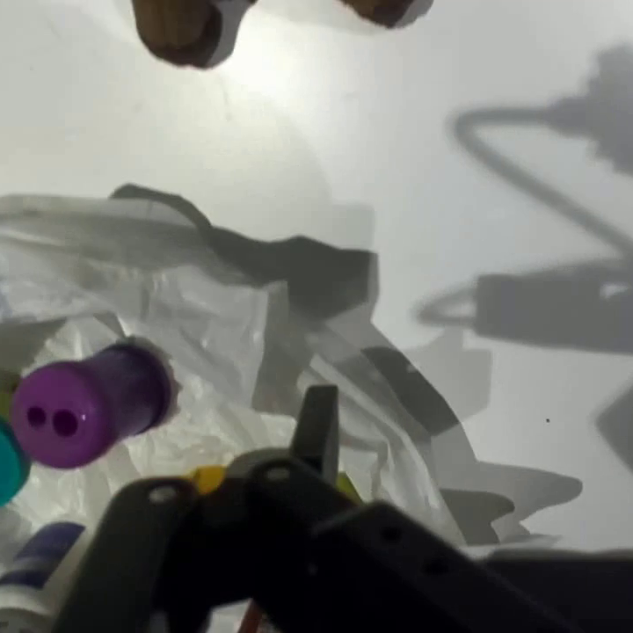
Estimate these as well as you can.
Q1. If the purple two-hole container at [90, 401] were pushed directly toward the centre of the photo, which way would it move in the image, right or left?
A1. right

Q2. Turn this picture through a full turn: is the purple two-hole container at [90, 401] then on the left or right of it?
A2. left

